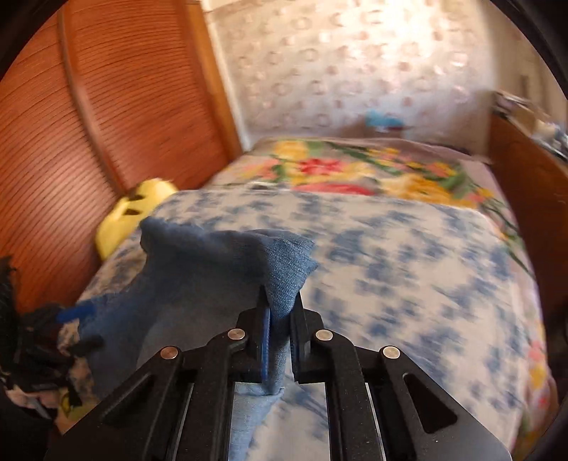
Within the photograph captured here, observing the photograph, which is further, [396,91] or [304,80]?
[304,80]

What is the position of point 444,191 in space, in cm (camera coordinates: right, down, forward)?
(68.2, -17.6, 69.1)

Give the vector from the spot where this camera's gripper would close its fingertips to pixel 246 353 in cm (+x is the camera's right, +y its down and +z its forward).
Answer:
(-1.3, 0.9, -5.5)

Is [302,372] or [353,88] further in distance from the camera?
[353,88]

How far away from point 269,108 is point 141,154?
1.489 metres

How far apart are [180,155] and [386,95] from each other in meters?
1.622

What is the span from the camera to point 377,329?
7.07 inches

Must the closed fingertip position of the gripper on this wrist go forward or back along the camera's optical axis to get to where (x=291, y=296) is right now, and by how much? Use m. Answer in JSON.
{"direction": "back", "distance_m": 0.025}

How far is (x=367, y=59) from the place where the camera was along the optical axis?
3.972 feet

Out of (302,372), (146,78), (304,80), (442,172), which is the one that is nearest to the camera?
(302,372)

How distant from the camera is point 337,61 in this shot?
4.321 ft

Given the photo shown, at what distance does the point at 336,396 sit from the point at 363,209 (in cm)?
29.1

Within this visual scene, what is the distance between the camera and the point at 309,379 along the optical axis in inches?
2.58

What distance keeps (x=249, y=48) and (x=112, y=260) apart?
2071mm

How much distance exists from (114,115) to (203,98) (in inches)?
22.14

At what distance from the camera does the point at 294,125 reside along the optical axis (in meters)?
1.903

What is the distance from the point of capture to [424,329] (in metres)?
0.163

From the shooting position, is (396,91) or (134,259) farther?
(396,91)

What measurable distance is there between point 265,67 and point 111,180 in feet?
5.470

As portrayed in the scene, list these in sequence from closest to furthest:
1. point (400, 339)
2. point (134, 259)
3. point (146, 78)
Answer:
point (400, 339), point (134, 259), point (146, 78)

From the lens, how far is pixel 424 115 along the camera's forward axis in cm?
131.1

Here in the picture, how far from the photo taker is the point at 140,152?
2.492 feet

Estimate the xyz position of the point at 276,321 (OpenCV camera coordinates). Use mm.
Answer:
(0, 42, 101)

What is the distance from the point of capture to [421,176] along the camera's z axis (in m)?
0.798

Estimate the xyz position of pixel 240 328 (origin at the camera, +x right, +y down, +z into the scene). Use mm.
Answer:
(-16, 41, 90)

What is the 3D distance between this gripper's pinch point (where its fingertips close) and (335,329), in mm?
100

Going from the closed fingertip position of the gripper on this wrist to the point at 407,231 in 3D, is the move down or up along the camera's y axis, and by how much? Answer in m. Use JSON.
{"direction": "up", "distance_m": 0.041}
